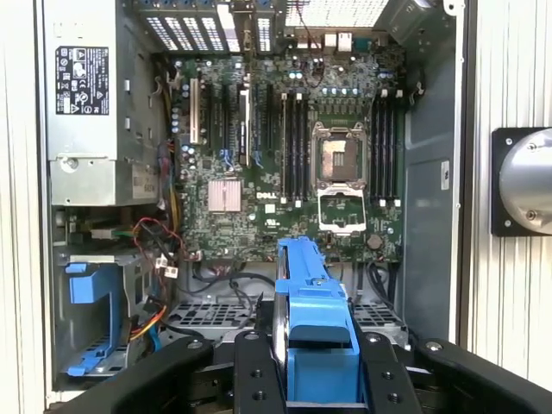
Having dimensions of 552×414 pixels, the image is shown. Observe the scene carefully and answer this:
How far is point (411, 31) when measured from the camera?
0.392m

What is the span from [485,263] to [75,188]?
55.8cm

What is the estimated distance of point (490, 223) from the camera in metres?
0.518

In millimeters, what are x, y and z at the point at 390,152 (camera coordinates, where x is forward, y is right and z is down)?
(482, 162, -84)

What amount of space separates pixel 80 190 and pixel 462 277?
386 millimetres

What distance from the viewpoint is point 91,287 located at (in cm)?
34.2

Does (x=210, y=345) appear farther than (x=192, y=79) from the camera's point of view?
No

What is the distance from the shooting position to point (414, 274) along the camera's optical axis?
0.450 m

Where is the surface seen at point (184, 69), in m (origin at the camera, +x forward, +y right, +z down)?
(0.470, -0.126, -0.197)

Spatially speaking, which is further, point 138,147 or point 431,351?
point 138,147

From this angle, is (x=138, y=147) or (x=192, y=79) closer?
(x=138, y=147)

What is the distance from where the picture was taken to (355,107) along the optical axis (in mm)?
477

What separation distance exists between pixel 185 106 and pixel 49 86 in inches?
6.85

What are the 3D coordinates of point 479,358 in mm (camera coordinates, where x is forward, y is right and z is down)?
(102, 62, 44)

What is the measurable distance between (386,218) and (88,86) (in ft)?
1.313

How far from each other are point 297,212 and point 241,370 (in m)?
0.397

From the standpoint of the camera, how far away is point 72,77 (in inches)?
12.77

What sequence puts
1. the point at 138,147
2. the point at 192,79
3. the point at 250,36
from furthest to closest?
the point at 192,79 > the point at 250,36 > the point at 138,147

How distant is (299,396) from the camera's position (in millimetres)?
101

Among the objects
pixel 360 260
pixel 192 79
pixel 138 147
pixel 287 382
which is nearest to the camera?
pixel 287 382

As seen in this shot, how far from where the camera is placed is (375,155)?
48.2 cm

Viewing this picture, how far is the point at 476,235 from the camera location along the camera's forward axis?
519mm

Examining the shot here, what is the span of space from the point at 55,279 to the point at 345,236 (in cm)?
35.6
